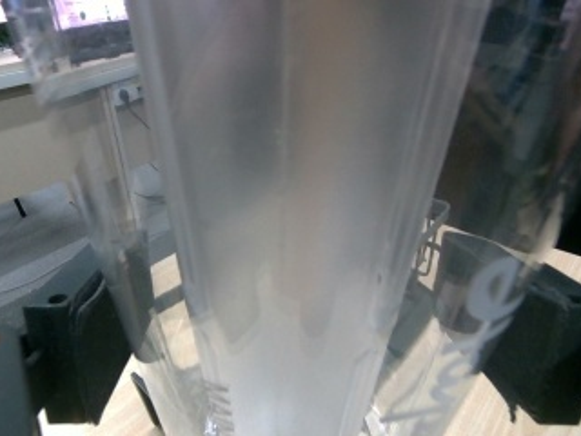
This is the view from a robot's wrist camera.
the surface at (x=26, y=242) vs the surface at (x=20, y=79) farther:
The surface at (x=26, y=242).
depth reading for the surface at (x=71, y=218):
1.79 m.
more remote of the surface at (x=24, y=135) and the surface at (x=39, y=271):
The surface at (x=39, y=271).
